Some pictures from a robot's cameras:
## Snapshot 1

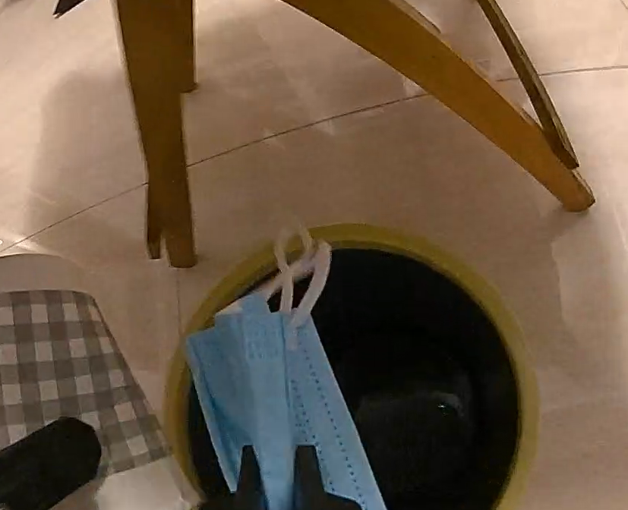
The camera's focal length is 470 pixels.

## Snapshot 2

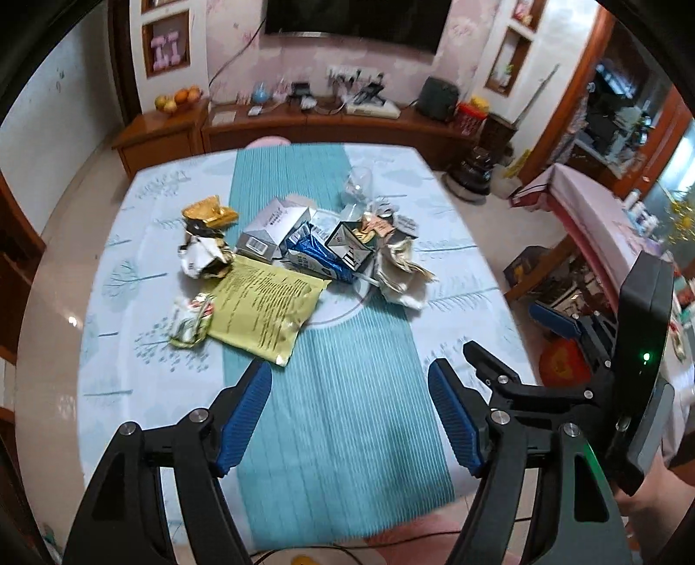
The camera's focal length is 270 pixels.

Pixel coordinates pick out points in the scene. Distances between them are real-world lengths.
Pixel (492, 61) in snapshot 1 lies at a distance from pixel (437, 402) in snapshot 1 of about 47.4 cm.
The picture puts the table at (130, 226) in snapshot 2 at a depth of 35.6 cm.
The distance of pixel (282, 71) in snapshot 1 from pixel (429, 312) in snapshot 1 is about 50.1 cm.
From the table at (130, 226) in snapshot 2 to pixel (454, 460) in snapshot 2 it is 62.3 cm.
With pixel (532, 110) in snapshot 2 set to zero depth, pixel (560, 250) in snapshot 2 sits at -48.5 cm.
